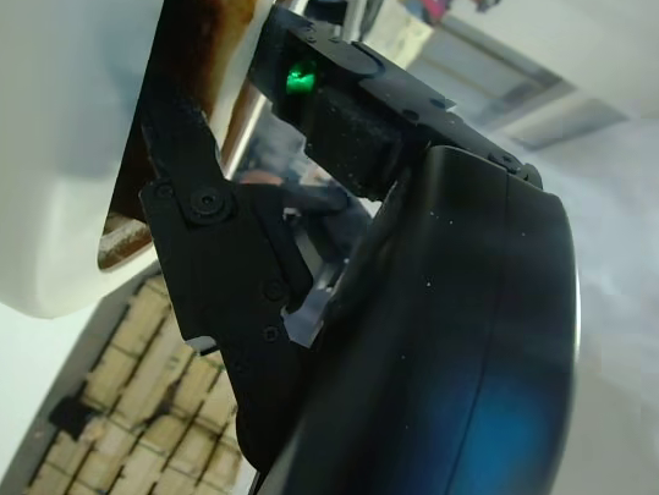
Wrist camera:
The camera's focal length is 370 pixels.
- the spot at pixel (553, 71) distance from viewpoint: 345 cm
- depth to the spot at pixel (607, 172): 342 cm
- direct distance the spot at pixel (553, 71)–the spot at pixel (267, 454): 434 cm
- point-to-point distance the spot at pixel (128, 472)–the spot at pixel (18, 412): 316 cm
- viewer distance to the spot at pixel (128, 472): 297 cm
